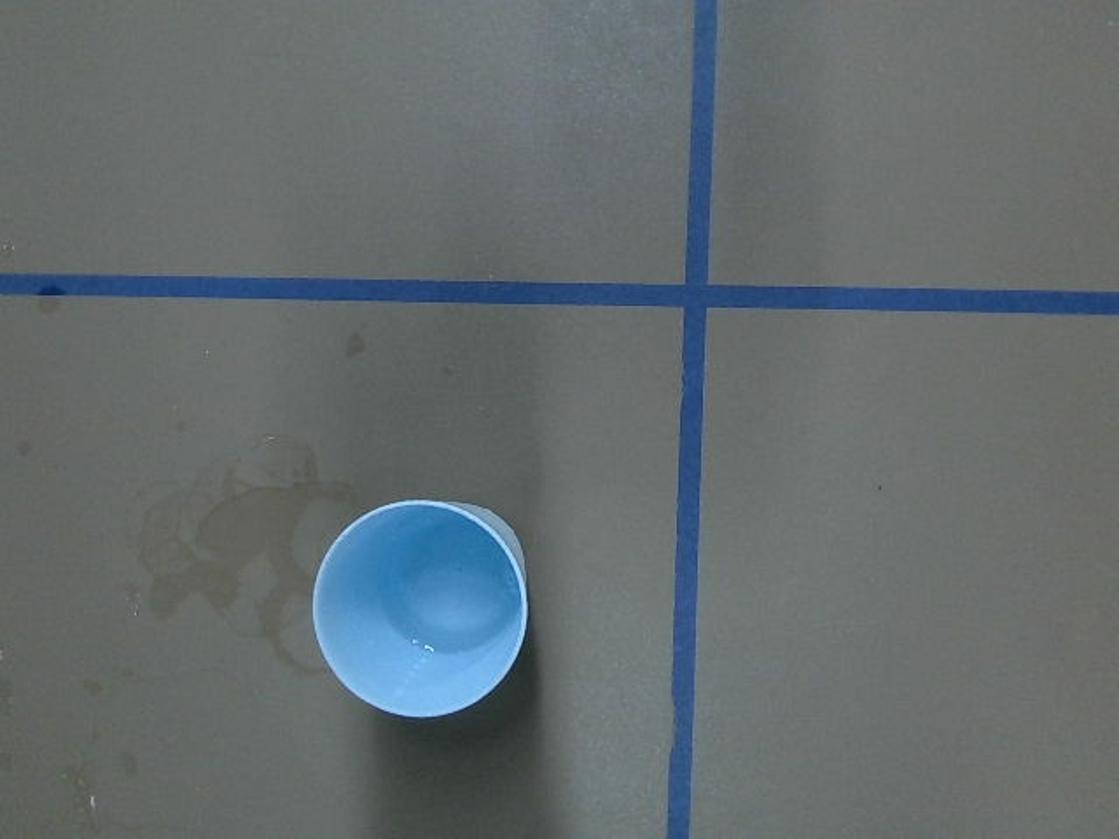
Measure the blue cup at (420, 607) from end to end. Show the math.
True span ≈ 8.8 cm
Edge pixels: (420, 500), (420, 715)
Span in the image = 715 - 500 = 215 px
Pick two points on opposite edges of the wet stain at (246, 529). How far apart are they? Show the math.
True span ≈ 8.9 cm
Edge pixels: (227, 620), (267, 436)
Span in the image = sqrt((267 - 227)^2 + (620 - 436)^2) = 188 px
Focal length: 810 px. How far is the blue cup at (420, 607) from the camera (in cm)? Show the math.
Distance = focal length * true span / span in the image = 810 * 8.8 / 215 = 33.2 cm
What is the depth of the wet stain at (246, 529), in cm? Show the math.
Distance = focal length * true span / span in the image = 810 * 8.9 / 188 = 38.3 cm
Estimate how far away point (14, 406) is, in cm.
38.5
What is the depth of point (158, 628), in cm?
38.1
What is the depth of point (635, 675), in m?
0.366
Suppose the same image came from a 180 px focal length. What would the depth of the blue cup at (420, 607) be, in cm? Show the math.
Distance = focal length * true span / span in the image = 180 * 8.8 / 215 = 7.4 cm
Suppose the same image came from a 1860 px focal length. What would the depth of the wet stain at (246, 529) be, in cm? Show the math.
Distance = focal length * true span / span in the image = 1860 * 8.9 / 188 = 88.1 cm
